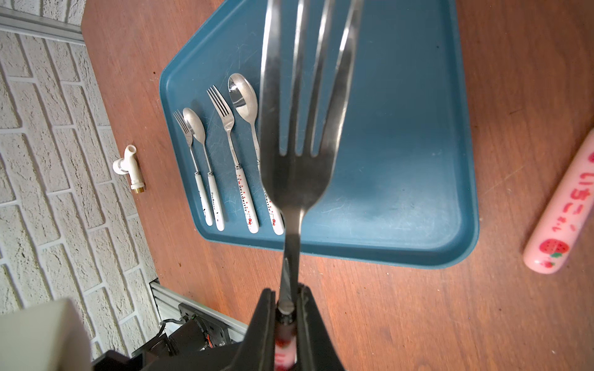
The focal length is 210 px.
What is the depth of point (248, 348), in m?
0.060
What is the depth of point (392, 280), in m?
0.191
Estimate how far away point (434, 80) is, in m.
0.142
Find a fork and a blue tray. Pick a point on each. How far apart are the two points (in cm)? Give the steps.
Fork: at (203, 189), depth: about 33.6 cm
Blue tray: at (397, 210), depth: about 17.4 cm
Offset in the image plane: about 22.8 cm
Depth offset = 33.6 - 17.4 = 16.2 cm
Straight-line distance = sqrt(offset in the image plane^2 + depth offset^2) = sqrt(22.8^2 + 16.2^2) = 28.0 cm
